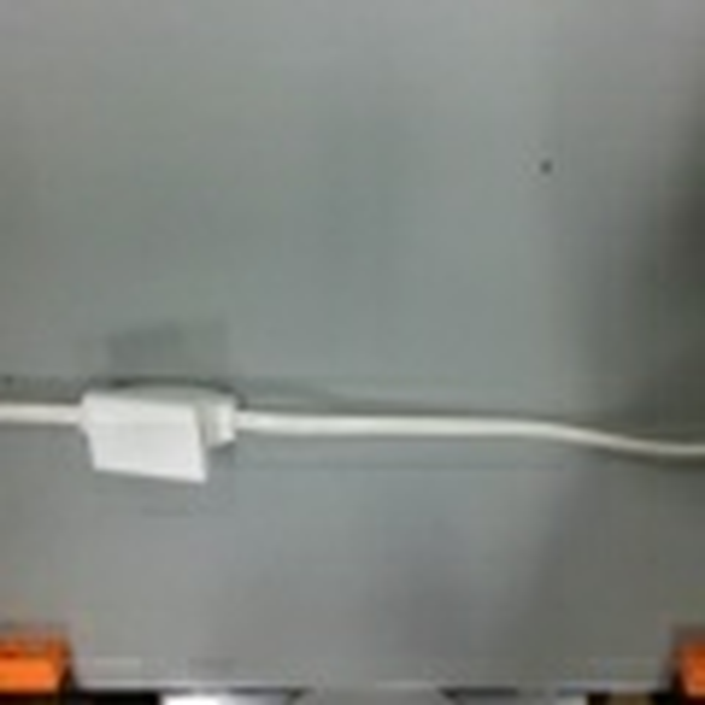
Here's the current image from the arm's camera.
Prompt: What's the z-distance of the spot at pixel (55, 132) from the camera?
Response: 12.0 in.

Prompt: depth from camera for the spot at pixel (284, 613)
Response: 15.0 in.

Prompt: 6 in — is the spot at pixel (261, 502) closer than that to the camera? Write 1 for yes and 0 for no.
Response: 0

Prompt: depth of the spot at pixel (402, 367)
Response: 13.4 in.

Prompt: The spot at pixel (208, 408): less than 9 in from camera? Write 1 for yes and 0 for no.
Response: 0

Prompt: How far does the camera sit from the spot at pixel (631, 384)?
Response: 13.5 in.

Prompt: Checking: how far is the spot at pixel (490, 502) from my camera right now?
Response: 14.2 in.

